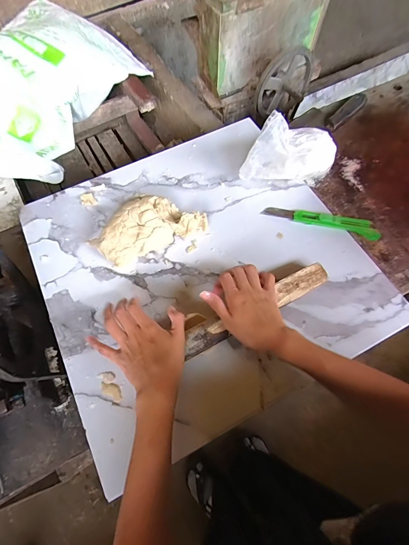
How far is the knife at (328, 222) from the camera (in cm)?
53.0
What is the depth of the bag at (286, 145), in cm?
53.2
